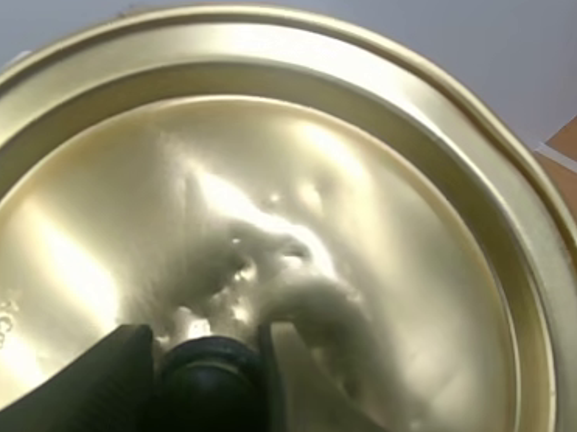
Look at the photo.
Operator: Has the lid near (230,218) got more than 230 millimeters of space between it and the camera?
Robot: nope
Operator: How far does the camera sit from the point at (476,218)? Tell me briefly.
Robot: Roughly 141 millimeters from the viewpoint.
Operator: At what distance from the camera does the point at (265,135) appear? Tell me briefly.
Robot: 144 millimeters or so.
Operator: From where this photo was taken, how far away is the point at (537,247)? Tell me briefly.
Robot: 137 millimeters from the camera.
Operator: How far does the camera sit from the point at (148,264)? Tell me briefly.
Robot: Depth: 142 millimeters.
Operator: the point at (462,294) further than 200 millimeters from cam
Robot: nope
Operator: Estimate the distance from the camera to the point at (353,240). Tell me briefly.
Robot: 142 millimeters or so.
